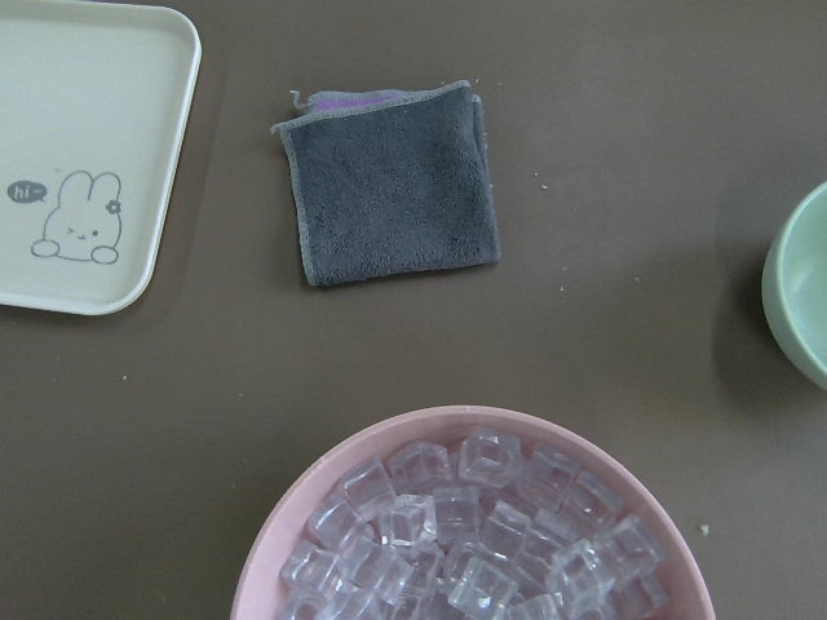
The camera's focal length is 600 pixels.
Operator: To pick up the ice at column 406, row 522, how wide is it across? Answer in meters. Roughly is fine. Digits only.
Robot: 0.03
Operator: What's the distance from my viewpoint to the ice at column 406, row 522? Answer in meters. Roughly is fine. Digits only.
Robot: 0.29
